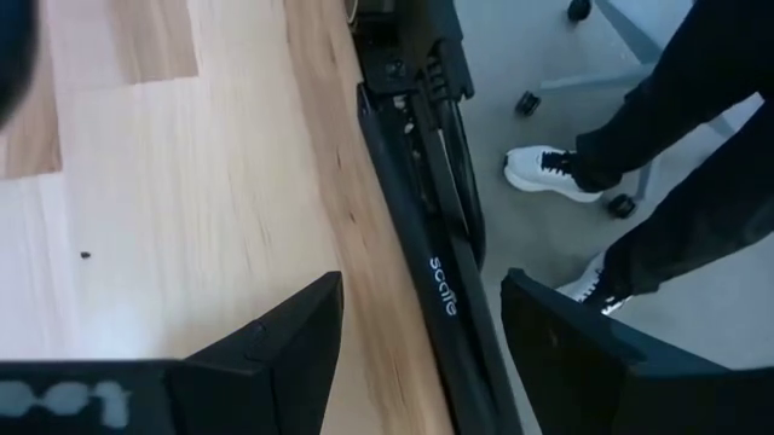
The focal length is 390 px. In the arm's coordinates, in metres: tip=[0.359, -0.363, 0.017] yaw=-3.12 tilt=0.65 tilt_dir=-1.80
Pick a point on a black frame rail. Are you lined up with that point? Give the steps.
Black frame rail: at (437, 284)
Going straight down, the gripper lands at: (413, 294)
Gap right in the image ≈ 0.007 m
Gap up in the image ≈ 0.002 m
Image right, in the arm's axes = (cos(yaw), sin(yaw)) = (cos(-3.12), sin(-3.12)) = (-1.000, -0.022)
Image up, in the arm's axes = (-sin(yaw), cos(yaw)) = (0.022, -1.000)
Move = gap right * image right + gap up * image up = 0.007 * (-1.000, -0.022) + 0.002 * (0.022, -1.000) = (-0.007, -0.002) m
New position = tip + move = (0.359, -0.363) + (-0.007, -0.002) = (0.352, -0.365) m
Distance to move = sqrt((-0.007)^2 + (-0.002)^2) = 0.007 m
Lined up (within 0.02 m)? 0.007 < 0.02, so yes
